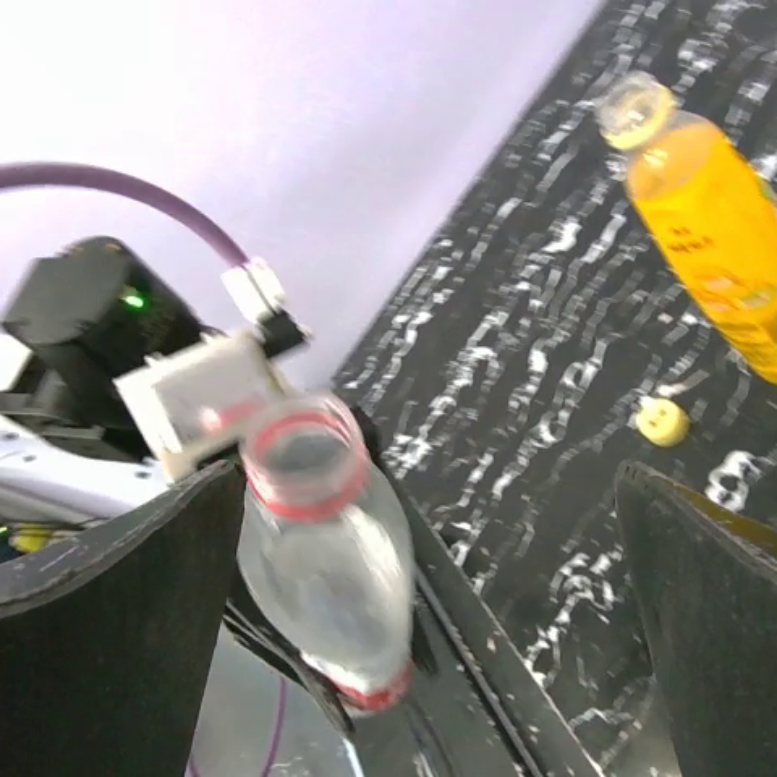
Q1. Suppose a haze effect is added that grows stronger toward the bottom of the picture; which of the yellow cap at (662, 423) or the orange juice bottle at (734, 243) looks hazier?
A1. the yellow cap

Q2. For someone looking through this camera's viewfinder, is the yellow cap at (662, 423) on their right or left?
A2. right

Q3. If a right-to-left scan line sweeps across the photo, does it pass the gripper before or after the orange juice bottle at (734, 243)?
A3. after

Q4. From the camera's view, to sweep the orange juice bottle at (734, 243) away from the gripper, do you sweep to the left?
A4. no

